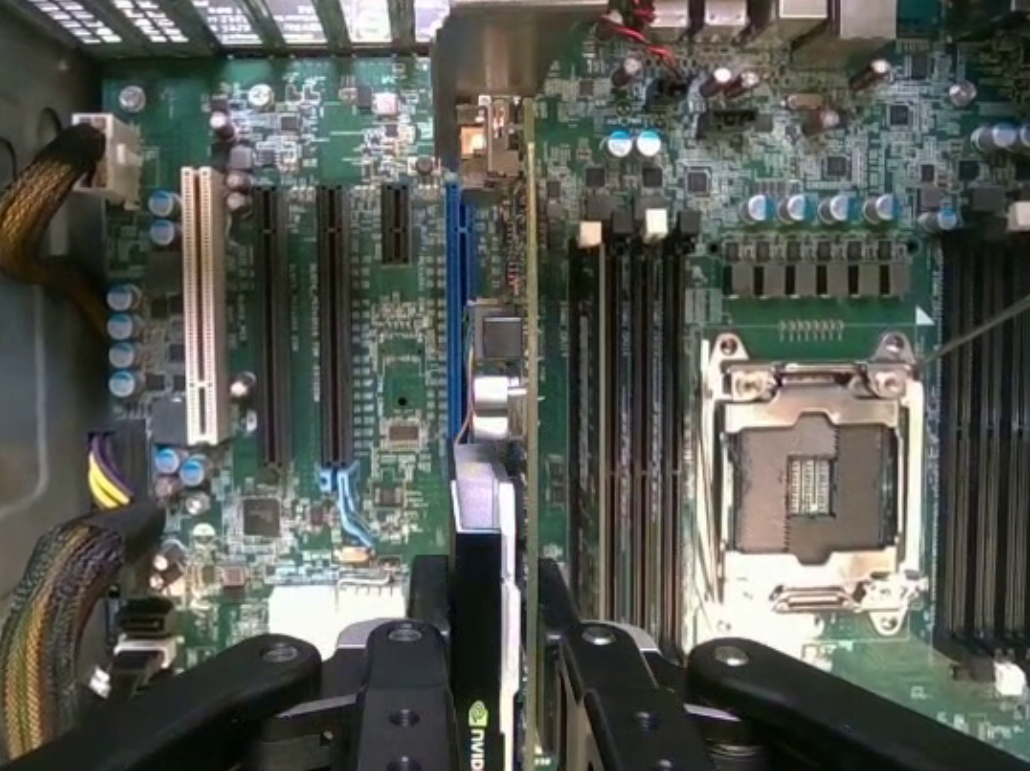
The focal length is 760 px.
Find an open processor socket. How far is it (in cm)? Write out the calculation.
Location: (814, 477)
Edge pixels: (803, 365), (806, 642)
Apparent size = √((806 - 803)² + (642 - 365)²) = 277 px
Actual size ≈ 9.4 cm
Distance = focal length × actual size / apparent size = 760 × 9.4 / 277 = 25.8 cm
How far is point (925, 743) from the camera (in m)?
0.086
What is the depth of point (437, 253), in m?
0.244
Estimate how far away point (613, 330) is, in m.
0.243
